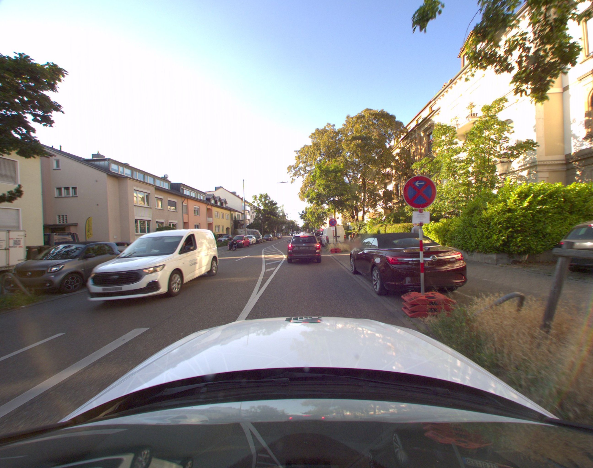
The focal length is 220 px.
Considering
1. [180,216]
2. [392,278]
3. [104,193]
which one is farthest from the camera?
[180,216]

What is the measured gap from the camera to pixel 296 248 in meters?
10.4

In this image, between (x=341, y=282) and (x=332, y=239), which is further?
(x=332, y=239)

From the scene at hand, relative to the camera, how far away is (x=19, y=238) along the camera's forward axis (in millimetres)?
9952

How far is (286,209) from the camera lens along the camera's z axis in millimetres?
58145

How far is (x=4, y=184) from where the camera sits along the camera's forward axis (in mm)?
13961

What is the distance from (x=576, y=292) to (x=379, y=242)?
13.2 feet

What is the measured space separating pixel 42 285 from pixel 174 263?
14.6 ft

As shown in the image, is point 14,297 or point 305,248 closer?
point 14,297

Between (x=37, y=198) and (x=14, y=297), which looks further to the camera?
(x=37, y=198)

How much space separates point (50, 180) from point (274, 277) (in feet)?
90.5

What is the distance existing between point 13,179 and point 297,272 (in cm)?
2025

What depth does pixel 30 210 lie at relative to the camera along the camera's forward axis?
50.2 ft

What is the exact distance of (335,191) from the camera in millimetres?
17078

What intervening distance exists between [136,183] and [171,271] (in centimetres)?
2398

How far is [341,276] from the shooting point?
7697 mm

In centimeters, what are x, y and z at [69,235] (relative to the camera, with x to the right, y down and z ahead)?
(-1883, 20, 1810)

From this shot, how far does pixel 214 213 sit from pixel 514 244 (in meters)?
46.8

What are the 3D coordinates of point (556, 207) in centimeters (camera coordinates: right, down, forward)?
(867, -84, 752)

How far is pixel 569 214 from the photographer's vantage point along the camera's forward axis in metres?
7.47

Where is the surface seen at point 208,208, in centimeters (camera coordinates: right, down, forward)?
(-1860, -479, 4493)

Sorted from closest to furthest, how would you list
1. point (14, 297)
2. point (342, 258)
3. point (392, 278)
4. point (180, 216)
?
point (392, 278) < point (14, 297) < point (342, 258) < point (180, 216)

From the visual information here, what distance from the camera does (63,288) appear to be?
6.75 metres
